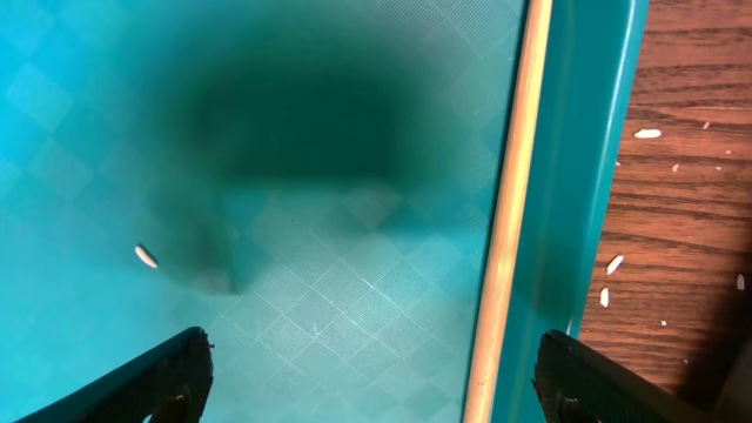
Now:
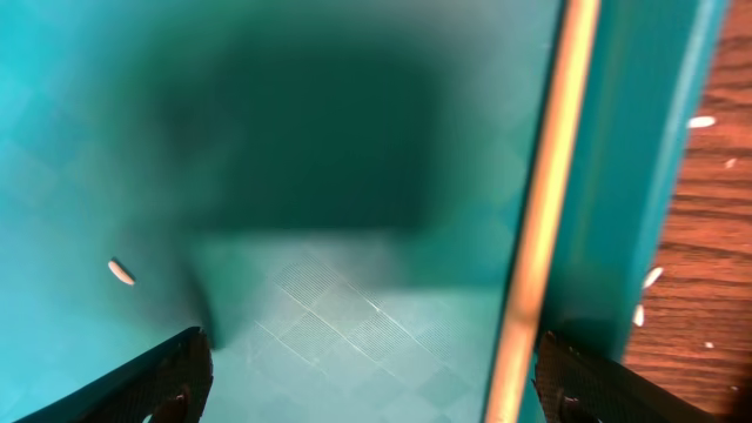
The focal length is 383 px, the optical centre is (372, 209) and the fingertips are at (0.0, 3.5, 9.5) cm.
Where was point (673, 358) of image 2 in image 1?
[635, 335]
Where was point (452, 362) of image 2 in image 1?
[438, 334]
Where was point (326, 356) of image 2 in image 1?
[326, 330]
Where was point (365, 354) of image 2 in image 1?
[360, 327]
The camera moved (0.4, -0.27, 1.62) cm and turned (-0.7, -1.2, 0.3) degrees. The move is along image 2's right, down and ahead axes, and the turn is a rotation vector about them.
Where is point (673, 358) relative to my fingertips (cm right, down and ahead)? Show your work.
Same point in image 1: (635, 335)
Lens distortion: small
With the camera's turn undone = (635, 335) rotated by (0.7, 1.2, -0.3) degrees = (647, 330)
Shift in y = 330 - 358 = -28 px
Pixels from centre = 330 - 209 = 121 px
Depth = (focal length · move down - pixels from centre · move ahead) / shift = (383 · (-0.27) - 121 · 1.62) / (-28) = (-103.41 - 196.02) / (-28) = -299.43 / (-28) = 10.7 cm
Right of the camera = (x - centre x) · depth / focal length = (673 - 372) · 10.7 / 383 = 8.4 cm
Down from the camera = (y - centre y) · depth / focal length = (358 - 209) · 10.7 / 383 = 4.2 cm
Offset = (right, down, depth) - fingertips = (8.4, 4.2, 10.7) - (0.0, 3.5, 9.5) = (8.4, 0.7, 1.2) cm
Between the fingers? no
